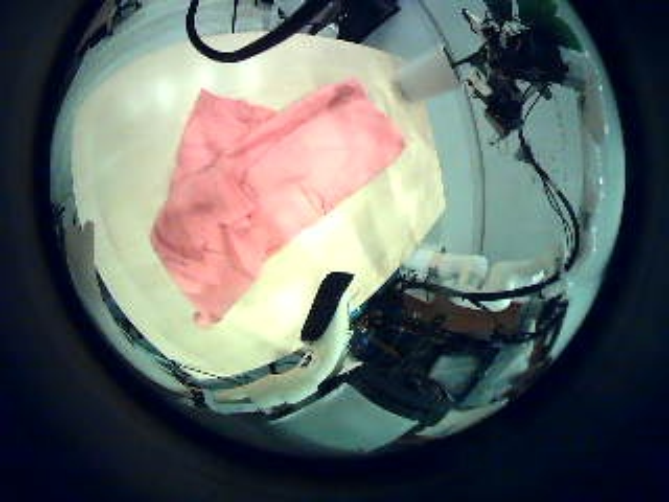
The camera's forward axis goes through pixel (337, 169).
Operator: Could you check which is nearer to the camera, point (400, 59) or point (373, 256)?
Robot: point (373, 256)
Operator: How far back from the lens is point (379, 113)? Roughly is fine. Say it as you would aloud.
Robot: forty-three centimetres
Operator: What's the camera depth reading for point (341, 197)? Roughly is fine. Say it as you would aloud.
Robot: thirty-three centimetres
Operator: Need the closer of point (287, 126) and point (243, 252) to the camera.
Robot: point (243, 252)
Operator: What is the distance between the camera and point (295, 233)? Roughly is fine. Say it as you would aloud.
Robot: twenty-five centimetres
Operator: How distant is point (243, 252) from point (341, 197)? Roughly is fine. Say it as you would aloud.
Robot: twenty-one centimetres
Operator: what is distance between point (379, 113) and point (295, 233)
Roughly is fine. Say it as you would aloud.
Robot: thirty-eight centimetres
